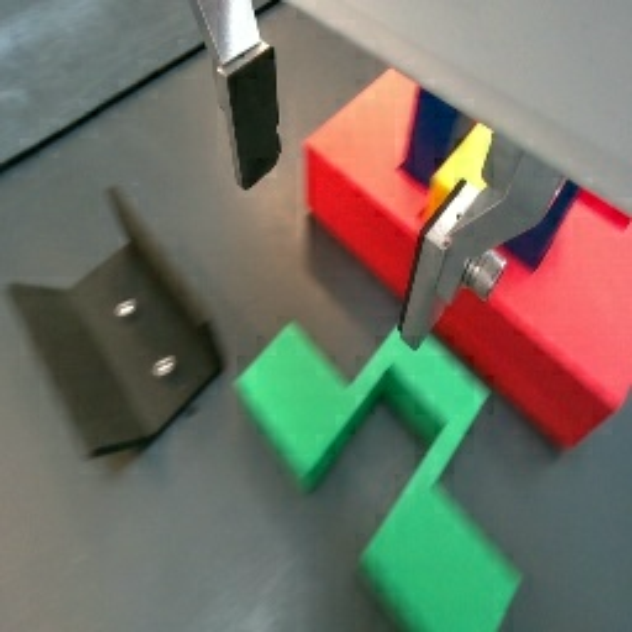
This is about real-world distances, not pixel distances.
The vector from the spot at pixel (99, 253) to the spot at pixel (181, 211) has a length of 70 millimeters.
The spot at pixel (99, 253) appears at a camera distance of 312 millimeters.
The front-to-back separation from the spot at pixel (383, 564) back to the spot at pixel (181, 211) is 143 millimeters.
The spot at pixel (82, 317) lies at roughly 276 millimeters from the camera.
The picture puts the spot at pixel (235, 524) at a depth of 224 millimeters.
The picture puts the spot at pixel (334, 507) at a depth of 228 millimeters.
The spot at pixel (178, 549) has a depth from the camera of 219 millimeters.
